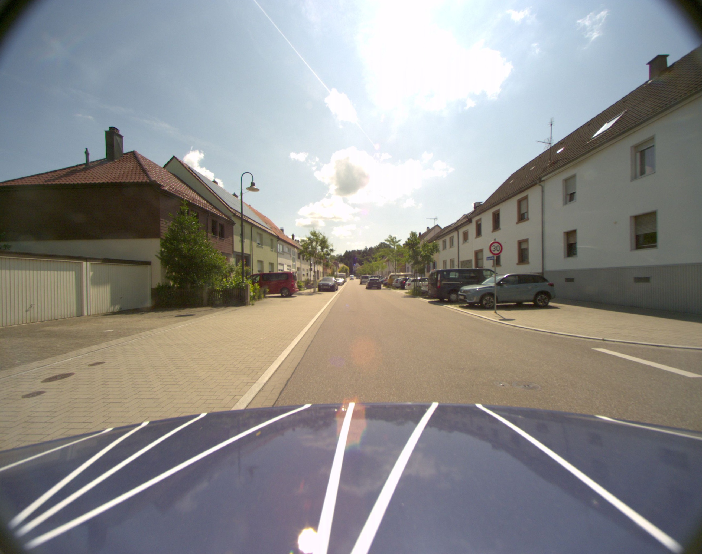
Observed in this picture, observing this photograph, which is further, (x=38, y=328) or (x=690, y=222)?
(x=690, y=222)

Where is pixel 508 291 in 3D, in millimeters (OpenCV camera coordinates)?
(7125, 528, 11236)

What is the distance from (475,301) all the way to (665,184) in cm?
815

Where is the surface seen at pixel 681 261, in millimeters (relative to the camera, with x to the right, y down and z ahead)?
(12130, -656, 9082)

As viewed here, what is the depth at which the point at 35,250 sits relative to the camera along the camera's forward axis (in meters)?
13.0

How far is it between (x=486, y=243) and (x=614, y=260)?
38.4 feet

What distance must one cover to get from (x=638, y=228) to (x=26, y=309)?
23.4 m

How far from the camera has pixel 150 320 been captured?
31.0 ft

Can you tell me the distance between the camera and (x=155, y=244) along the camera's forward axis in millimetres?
12789

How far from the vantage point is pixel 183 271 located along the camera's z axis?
42.3 feet

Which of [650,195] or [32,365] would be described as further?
[650,195]

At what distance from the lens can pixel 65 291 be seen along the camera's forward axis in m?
9.19

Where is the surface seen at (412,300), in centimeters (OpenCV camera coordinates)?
(410, 143, 1683)

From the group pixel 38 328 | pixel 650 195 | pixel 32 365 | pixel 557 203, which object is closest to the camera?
pixel 32 365

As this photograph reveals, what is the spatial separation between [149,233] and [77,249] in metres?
4.04

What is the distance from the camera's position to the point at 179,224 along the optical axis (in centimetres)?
1272

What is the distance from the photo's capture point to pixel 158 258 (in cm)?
1281

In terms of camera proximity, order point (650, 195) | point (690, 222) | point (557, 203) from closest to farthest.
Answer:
point (690, 222) < point (650, 195) < point (557, 203)

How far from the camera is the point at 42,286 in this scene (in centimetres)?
850

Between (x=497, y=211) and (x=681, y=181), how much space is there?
40.2ft

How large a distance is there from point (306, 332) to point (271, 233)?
2363 cm

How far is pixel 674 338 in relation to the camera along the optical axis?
6274 mm

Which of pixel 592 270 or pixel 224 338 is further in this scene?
pixel 592 270
